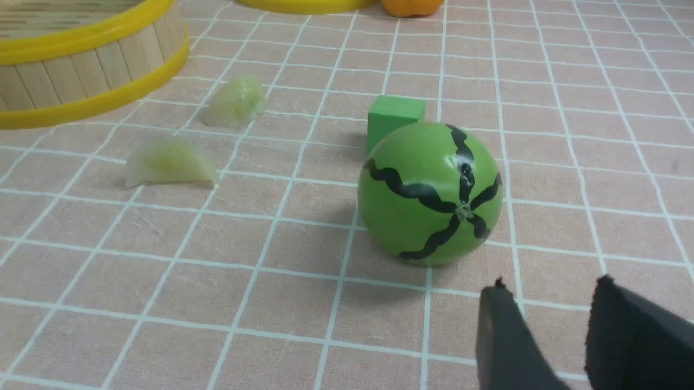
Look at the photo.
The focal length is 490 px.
Q1. What is the Euclidean distance between pixel 238,235 and pixel 258,118 in cm?
A1. 13.0

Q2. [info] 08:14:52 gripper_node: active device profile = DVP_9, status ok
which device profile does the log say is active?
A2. the active device profile is DVP_9.

Q3. Can you see whether pixel 118,220 or pixel 611,303 is farther from the camera?
A3. pixel 118,220

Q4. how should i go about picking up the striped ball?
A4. close the fingers gently around both sides at its widest part so it doesn't roll away.

Q5. I'd like the distance from the camera to the point seen at 169,162. Answer in cm.
A5. 33.2

Q6. Depth reading at pixel 238,235 in cm?
A6. 30.1

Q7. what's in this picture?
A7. a green ball with dark wavy stripes like a watermelon sits on a tiled surface, with a green block, a couple of pale green pieces and some yellow-rimmed containers nearby.

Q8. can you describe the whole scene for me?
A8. the view looks down at a pinkish-beige tiled surface with pale grid lines, and dark gripper fingers poke in at the bottom right. a striped green ball sits near the middle with a green block just behind it, and two pale green pieces lie off to the left. at the top there are parts of yellow-rimmed things and something orange.

